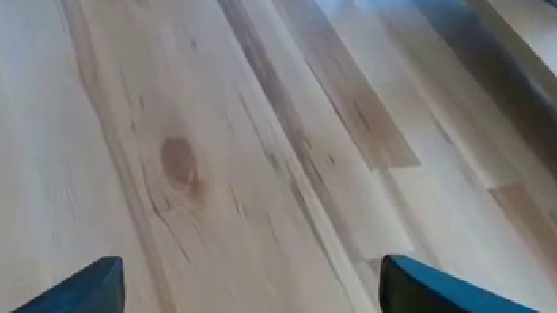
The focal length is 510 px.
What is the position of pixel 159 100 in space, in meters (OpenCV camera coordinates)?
(-0.056, -0.026, 0.236)

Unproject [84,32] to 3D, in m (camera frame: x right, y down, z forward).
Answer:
(-0.094, -0.060, 0.241)

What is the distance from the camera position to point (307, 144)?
0.27 metres

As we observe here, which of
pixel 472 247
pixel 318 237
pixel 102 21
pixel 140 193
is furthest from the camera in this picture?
pixel 472 247

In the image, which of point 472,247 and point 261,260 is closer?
point 261,260

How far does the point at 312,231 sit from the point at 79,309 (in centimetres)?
16.3

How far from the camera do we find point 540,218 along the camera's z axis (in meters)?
0.33

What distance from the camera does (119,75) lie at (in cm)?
23.4

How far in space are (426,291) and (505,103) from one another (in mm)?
362

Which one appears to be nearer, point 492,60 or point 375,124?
point 375,124

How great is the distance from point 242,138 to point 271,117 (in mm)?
28

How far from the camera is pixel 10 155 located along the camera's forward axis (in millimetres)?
179

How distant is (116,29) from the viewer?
25.4 centimetres

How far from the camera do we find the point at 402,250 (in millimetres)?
253

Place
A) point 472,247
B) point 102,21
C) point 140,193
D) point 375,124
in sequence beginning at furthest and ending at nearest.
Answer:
point 375,124 > point 472,247 > point 102,21 > point 140,193

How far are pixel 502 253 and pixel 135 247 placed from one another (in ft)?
0.67

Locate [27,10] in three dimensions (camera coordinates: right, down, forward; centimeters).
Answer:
(-11.8, -6.9, 23.2)

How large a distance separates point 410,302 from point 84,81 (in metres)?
0.18

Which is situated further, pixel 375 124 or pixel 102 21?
pixel 375 124

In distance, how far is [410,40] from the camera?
1.338ft

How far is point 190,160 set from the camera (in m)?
0.22

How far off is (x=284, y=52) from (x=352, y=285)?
0.15 metres

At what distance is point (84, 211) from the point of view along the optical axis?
18.1cm
